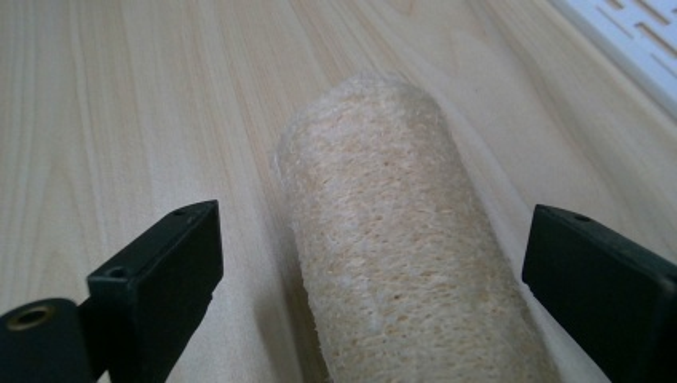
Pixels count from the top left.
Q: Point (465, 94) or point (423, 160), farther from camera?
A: Point (465, 94)
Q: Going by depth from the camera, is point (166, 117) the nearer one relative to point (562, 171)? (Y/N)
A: N
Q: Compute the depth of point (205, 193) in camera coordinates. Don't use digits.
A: Thirteen centimetres
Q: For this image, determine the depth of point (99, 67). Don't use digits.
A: Seventeen centimetres
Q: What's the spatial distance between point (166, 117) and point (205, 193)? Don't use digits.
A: Four centimetres
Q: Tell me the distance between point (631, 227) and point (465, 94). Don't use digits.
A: Seven centimetres
